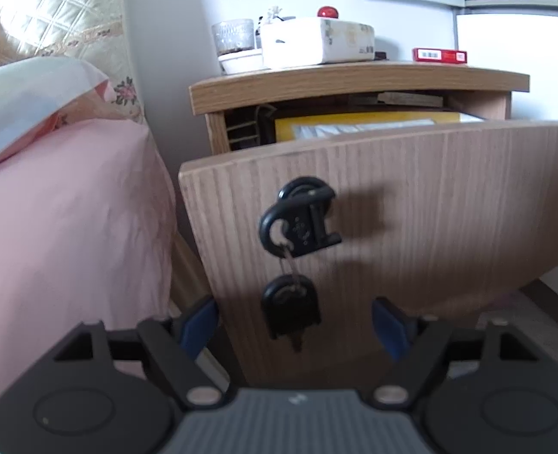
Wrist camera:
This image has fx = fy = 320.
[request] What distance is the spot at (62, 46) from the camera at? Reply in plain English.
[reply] The range from the camera to the spot at (62, 46) is 39.6 cm.
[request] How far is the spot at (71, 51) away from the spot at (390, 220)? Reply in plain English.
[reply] Straight-line distance, the spot at (71, 51) to the spot at (390, 220): 58.3 cm.
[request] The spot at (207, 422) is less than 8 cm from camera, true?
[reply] yep
